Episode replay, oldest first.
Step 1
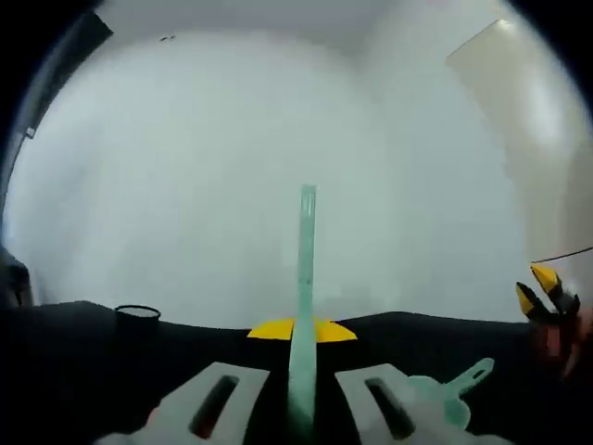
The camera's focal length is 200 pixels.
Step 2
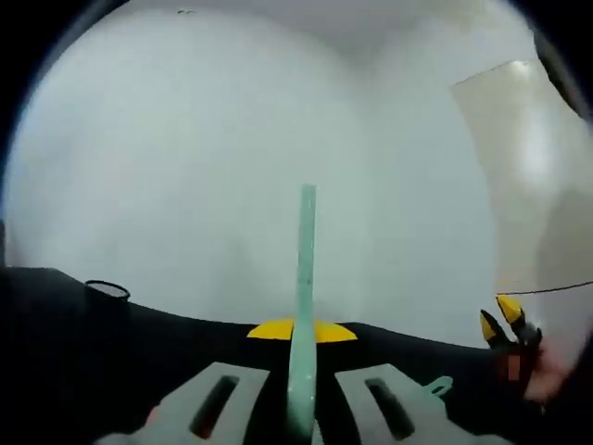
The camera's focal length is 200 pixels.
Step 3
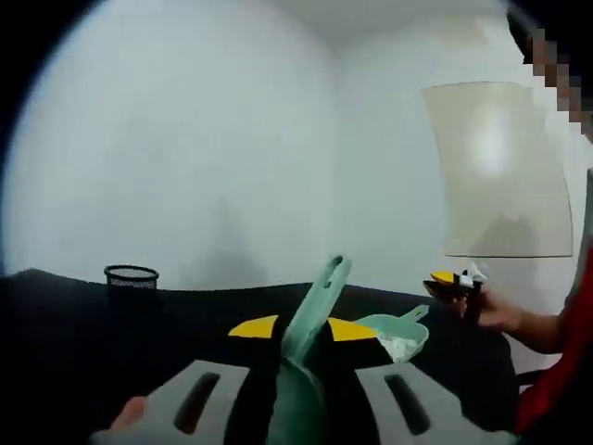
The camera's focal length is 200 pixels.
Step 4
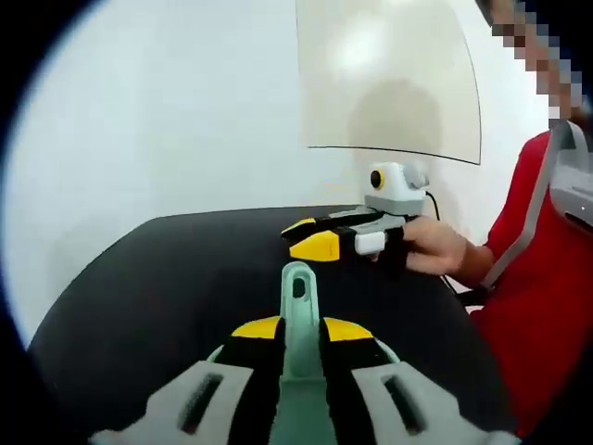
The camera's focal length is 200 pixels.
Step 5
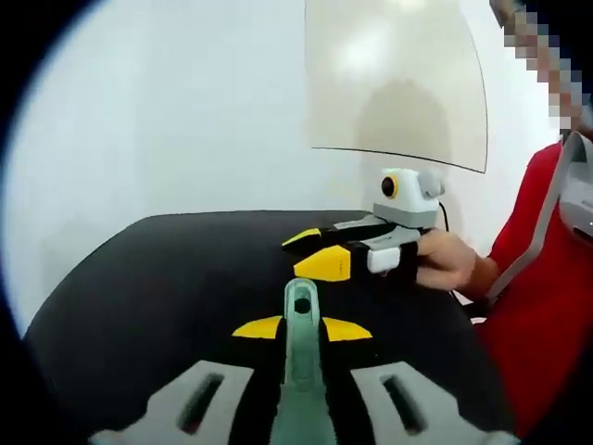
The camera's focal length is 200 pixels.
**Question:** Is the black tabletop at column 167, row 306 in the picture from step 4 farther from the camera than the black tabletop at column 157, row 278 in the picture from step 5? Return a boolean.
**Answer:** false

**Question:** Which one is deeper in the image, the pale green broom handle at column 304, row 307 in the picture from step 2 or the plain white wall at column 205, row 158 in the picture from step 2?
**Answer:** plain white wall

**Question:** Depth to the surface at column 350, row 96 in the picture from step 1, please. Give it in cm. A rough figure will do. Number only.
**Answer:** 82

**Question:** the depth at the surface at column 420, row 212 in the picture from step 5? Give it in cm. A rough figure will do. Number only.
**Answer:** 18

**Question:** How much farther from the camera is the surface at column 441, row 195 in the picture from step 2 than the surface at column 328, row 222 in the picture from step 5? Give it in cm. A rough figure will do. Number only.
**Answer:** 11

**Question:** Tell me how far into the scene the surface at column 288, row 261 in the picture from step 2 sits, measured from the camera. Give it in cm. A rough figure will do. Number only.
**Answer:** 62

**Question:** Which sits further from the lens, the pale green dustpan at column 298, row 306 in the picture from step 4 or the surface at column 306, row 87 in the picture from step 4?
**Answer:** surface at column 306, row 87 in the picture from step 4

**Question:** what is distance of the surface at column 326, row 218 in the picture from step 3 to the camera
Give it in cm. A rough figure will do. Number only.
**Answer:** 89

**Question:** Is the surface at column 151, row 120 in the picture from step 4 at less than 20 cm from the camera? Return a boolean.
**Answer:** false

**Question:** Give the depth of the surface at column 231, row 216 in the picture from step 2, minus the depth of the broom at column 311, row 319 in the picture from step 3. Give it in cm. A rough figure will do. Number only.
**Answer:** 45

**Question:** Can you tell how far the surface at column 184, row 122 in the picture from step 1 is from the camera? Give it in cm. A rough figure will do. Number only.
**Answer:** 54

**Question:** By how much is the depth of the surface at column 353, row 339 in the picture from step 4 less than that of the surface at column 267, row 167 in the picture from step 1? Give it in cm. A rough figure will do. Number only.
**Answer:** 53

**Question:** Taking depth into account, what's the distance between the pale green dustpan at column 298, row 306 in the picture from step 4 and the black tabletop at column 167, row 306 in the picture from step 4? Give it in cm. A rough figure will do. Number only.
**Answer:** 17

